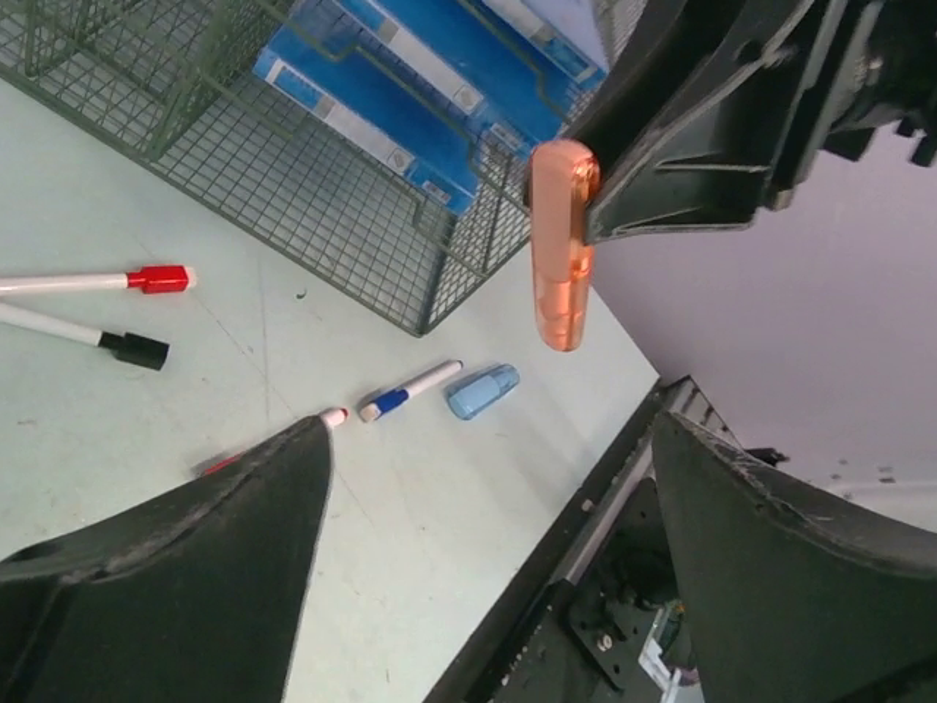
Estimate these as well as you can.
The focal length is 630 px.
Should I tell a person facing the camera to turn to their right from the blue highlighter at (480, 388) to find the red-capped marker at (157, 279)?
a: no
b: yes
b
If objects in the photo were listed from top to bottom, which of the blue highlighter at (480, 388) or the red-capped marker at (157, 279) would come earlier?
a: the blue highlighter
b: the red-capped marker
b
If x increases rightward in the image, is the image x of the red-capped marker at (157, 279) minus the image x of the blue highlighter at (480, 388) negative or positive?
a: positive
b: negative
b
